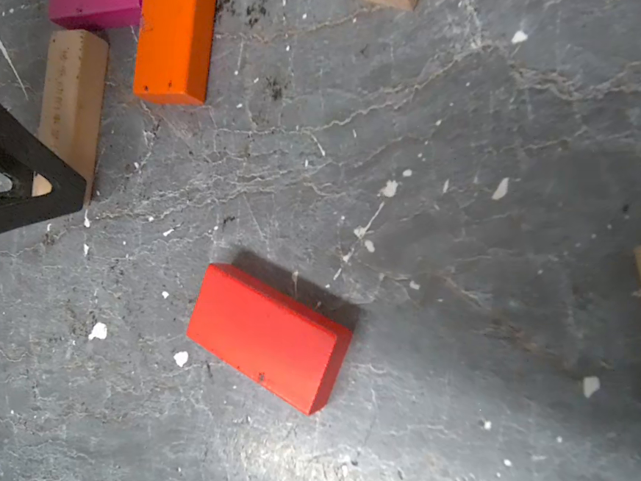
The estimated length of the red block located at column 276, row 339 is 2.4 in.
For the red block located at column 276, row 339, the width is 1.2 in.
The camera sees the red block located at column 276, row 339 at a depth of 7.0 in.
